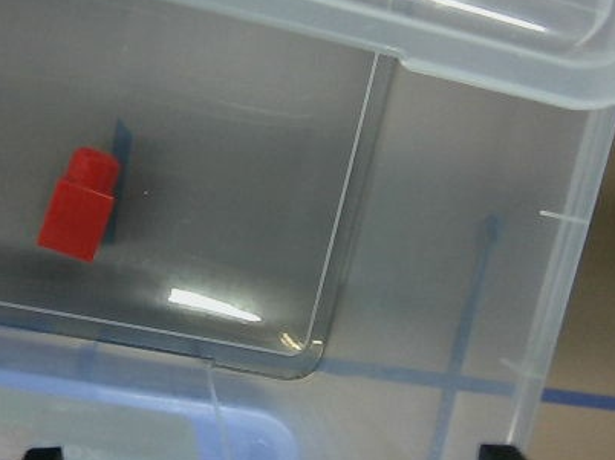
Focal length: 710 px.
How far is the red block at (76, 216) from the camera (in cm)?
37.8
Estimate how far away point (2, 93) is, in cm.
38.6
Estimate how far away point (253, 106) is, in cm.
41.1
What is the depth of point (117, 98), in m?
0.40
